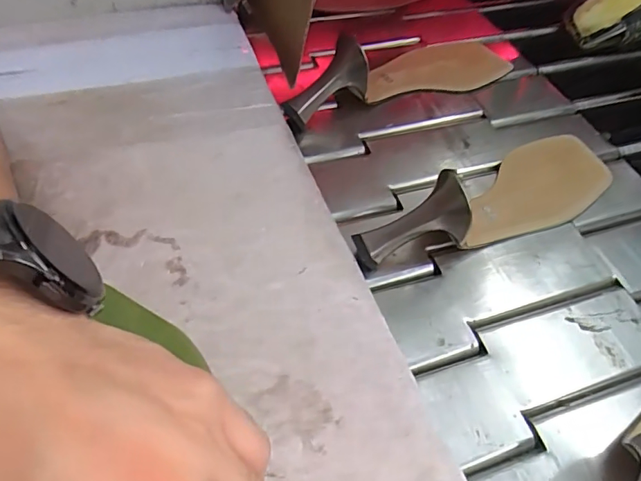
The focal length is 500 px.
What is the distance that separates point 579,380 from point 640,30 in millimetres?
418

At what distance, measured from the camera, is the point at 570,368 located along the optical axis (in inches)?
12.83

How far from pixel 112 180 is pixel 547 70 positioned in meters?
0.449

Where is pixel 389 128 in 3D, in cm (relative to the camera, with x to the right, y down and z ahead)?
(6.2, -10.0, 45.1)

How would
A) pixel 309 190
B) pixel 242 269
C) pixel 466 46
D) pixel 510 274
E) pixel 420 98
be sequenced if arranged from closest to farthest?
pixel 242 269
pixel 309 190
pixel 510 274
pixel 420 98
pixel 466 46

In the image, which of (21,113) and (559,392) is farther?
(21,113)

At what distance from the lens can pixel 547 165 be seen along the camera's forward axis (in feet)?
1.425

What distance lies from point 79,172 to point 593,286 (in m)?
0.367

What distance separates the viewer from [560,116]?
0.482m

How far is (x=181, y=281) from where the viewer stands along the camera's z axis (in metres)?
0.284

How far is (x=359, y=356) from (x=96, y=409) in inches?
5.75

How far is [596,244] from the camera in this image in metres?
0.392

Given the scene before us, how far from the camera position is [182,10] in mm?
439

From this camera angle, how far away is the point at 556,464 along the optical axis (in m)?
0.289

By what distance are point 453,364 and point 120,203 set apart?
0.233 metres

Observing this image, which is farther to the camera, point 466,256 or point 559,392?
point 466,256

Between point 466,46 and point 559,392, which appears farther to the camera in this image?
point 466,46

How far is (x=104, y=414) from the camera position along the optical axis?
0.144 meters

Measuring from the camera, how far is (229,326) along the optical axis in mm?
271

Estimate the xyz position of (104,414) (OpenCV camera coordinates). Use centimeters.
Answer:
(-6.2, 5.0, 14.4)

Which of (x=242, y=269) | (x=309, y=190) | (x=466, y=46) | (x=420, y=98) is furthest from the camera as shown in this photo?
(x=466, y=46)

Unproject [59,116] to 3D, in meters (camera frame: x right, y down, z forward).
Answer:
(-0.184, -0.087, 0.353)

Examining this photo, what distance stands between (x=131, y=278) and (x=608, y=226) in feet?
1.183
